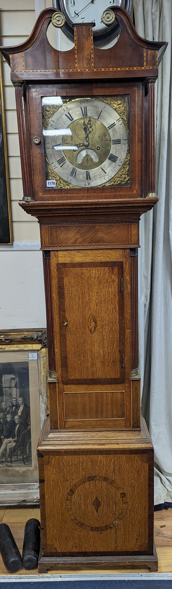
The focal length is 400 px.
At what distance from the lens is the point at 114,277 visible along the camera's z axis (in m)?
1.64

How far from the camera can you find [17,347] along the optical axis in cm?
223

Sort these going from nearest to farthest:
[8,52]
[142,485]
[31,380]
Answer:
[8,52] → [142,485] → [31,380]

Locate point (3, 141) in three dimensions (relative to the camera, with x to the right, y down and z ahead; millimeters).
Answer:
(-418, -777, 2043)

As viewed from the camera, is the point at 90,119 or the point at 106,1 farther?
the point at 106,1

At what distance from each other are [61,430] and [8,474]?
733 millimetres

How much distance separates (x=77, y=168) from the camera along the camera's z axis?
61.0 inches

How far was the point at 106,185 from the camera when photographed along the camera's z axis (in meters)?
1.56

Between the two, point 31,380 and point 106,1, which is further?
point 31,380

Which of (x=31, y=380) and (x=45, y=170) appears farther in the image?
(x=31, y=380)

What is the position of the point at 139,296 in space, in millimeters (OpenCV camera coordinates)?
(286, 10, 2166)

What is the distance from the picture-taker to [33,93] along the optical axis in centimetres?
151

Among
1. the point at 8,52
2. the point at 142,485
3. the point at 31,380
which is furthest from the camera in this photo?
the point at 31,380

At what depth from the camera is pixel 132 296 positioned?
5.46 feet

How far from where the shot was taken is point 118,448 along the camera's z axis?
1.69 m

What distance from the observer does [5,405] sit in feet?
7.46

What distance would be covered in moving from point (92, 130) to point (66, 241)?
43 cm

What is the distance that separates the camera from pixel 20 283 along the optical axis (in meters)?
2.22

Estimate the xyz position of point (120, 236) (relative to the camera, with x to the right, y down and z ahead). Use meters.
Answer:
(0.14, -0.24, 1.62)

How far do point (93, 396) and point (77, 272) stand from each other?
539mm

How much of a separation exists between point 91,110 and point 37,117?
0.21 meters

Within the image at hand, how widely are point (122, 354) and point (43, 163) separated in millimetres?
836

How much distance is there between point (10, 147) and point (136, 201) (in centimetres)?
90
